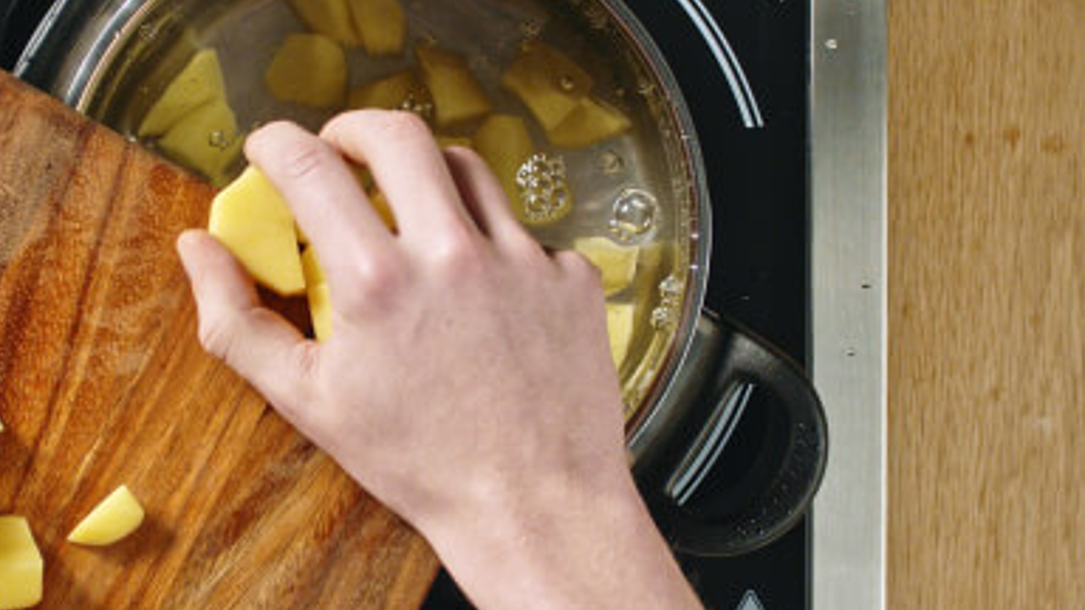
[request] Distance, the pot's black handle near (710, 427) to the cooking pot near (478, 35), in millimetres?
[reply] Just about 146 millimetres.
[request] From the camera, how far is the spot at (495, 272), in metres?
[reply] That's 0.57 metres.
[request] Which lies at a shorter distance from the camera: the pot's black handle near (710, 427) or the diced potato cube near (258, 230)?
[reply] The diced potato cube is nearer the lens.
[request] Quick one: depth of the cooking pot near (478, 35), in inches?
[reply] That's 25 inches.
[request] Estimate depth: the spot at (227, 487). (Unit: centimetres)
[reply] Looks like 60 centimetres.
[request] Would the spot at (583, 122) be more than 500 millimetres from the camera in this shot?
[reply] yes
